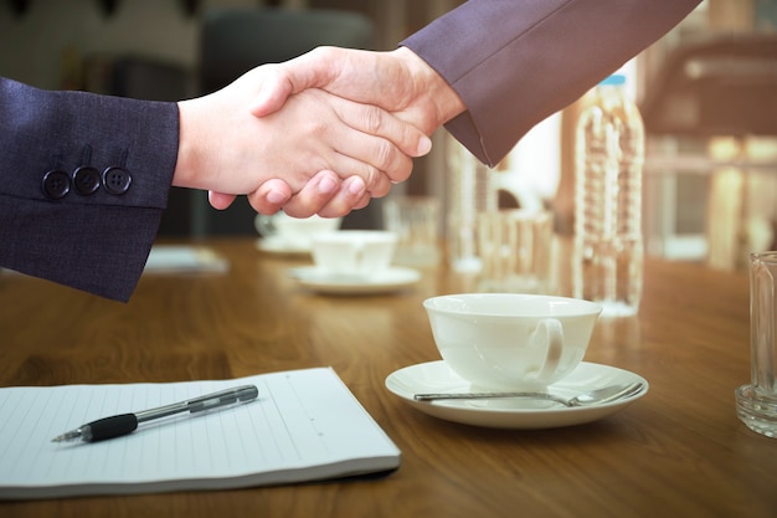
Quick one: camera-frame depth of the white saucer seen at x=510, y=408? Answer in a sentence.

It's about 84.3 cm away.

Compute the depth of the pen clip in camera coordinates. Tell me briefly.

About 86.1 cm.

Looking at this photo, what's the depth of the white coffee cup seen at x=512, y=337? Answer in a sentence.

That's 84.0 cm.

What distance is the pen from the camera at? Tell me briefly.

About 82.3 cm.

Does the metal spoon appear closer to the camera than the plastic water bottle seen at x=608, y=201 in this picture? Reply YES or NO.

YES

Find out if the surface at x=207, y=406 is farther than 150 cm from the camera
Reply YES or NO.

NO

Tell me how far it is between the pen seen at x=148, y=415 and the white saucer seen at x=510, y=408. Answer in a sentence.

They're about 20.2 cm apart.

